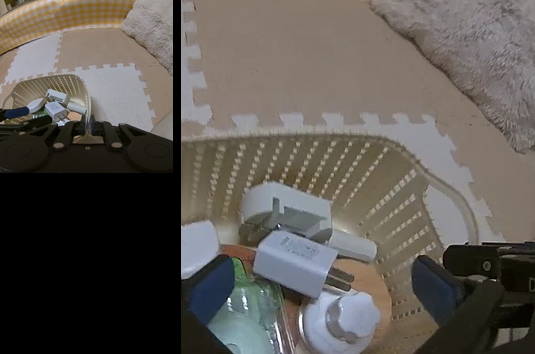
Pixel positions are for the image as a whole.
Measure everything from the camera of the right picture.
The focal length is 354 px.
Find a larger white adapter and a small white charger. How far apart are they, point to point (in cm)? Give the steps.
Larger white adapter: at (286, 208), depth ≈ 22.1 cm
Small white charger: at (293, 260), depth ≈ 20.8 cm
Gap across the image ≈ 3.1 cm
Depth gap = 22.1 - 20.8 = 1.3 cm
Distance = sqrt(gap across the image^2 + depth gap^2) = sqrt(3.1^2 + 1.3^2) = 3.4 cm
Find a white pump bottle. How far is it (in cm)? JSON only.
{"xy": [342, 321], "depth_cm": 19.3}
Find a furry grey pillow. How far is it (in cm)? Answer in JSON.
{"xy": [507, 24], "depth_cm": 41.7}
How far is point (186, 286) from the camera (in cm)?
10.4
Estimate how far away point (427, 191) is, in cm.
23.0
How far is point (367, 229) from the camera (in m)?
0.281
